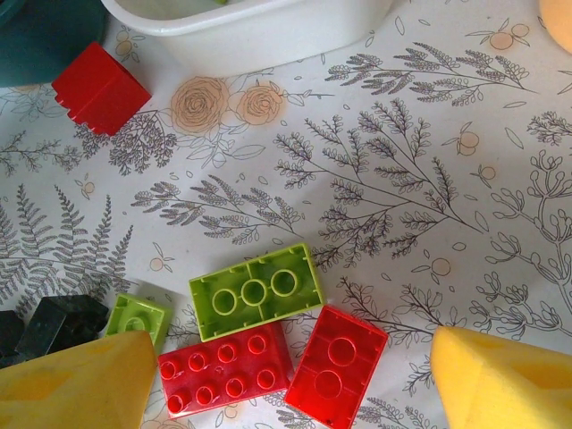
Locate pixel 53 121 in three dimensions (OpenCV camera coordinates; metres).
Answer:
(-0.168, -0.066, 0.246)

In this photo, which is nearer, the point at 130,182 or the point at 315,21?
the point at 315,21

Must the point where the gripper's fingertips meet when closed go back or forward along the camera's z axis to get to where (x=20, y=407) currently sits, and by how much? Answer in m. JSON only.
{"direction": "back", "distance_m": 0.035}

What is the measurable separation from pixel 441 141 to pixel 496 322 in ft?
0.313

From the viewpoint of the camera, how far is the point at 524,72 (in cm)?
18.5

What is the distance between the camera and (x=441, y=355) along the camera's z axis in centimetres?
8.9

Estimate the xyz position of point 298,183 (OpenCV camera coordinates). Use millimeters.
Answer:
(6, -17, 200)

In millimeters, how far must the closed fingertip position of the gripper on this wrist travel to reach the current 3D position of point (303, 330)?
95

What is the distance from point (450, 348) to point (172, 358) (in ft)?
0.464

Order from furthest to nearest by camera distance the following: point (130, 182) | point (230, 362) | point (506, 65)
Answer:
point (130, 182), point (506, 65), point (230, 362)

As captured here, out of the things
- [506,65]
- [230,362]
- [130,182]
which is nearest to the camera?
[230,362]

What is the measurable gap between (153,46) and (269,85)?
0.093 metres

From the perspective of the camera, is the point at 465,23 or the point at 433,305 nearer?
the point at 433,305

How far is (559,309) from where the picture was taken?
0.162 metres

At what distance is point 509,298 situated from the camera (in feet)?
0.549

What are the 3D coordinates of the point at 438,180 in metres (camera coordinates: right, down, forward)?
(0.079, -0.018, 0.184)

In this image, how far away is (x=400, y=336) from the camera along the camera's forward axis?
174 millimetres

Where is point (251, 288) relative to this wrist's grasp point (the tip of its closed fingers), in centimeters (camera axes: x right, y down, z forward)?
(-2.0, 0.2, 8.3)

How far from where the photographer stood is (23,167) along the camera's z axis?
0.800 ft

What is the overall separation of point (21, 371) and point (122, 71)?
18.2 cm

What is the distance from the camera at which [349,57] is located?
8.17 inches

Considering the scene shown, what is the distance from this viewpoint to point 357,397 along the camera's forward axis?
0.502ft

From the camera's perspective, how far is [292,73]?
0.213 metres

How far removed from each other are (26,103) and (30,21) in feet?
0.268

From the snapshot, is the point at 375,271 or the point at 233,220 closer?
the point at 375,271

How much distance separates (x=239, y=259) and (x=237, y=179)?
48mm

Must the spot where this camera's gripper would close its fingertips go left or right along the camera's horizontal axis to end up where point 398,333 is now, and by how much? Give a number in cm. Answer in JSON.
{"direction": "right", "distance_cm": 5.4}
